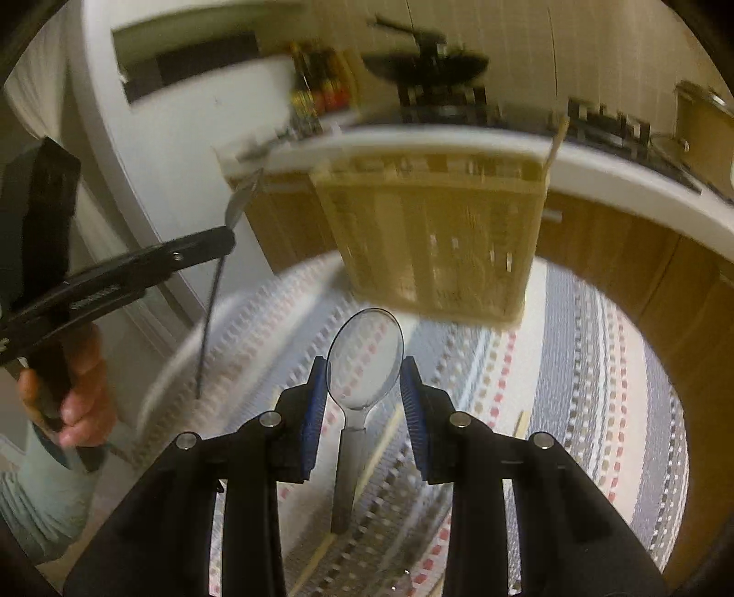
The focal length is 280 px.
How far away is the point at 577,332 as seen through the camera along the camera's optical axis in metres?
0.215

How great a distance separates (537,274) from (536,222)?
0.139 metres

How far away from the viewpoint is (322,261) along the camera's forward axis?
379 mm

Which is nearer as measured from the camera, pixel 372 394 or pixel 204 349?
pixel 372 394

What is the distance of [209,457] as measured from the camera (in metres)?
0.065

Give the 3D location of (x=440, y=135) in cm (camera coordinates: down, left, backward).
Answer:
(-24.5, -11.3, -36.3)

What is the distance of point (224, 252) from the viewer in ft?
0.520

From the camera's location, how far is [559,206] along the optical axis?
324 mm

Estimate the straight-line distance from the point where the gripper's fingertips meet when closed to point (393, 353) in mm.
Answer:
26

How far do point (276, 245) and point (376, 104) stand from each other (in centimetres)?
60.9

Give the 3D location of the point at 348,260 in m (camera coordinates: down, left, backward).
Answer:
(-0.039, 0.017, -0.279)

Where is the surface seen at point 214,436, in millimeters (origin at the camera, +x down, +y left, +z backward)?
(135, 149, -226)

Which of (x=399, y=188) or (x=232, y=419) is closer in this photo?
(x=399, y=188)

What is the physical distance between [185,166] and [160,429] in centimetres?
60.0

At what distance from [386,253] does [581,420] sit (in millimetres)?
222

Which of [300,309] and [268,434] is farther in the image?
[300,309]

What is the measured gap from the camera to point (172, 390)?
0.276 m

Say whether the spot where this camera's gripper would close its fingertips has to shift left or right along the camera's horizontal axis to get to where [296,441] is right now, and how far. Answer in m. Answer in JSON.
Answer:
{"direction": "left", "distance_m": 0.021}

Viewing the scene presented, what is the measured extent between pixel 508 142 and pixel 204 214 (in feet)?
2.299

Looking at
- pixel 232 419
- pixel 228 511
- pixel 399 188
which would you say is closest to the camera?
pixel 228 511

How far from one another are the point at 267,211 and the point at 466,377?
0.647 metres

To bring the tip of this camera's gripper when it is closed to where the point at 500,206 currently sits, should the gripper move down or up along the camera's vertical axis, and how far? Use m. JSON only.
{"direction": "up", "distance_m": 0.097}

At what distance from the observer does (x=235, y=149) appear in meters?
0.638

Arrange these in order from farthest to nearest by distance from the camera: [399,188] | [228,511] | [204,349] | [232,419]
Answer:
1. [204,349]
2. [232,419]
3. [399,188]
4. [228,511]

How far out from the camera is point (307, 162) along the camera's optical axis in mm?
492

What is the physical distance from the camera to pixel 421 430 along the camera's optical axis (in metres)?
0.081

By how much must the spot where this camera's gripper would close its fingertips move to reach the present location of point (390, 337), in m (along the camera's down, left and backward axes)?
(-0.015, -0.013, -0.024)
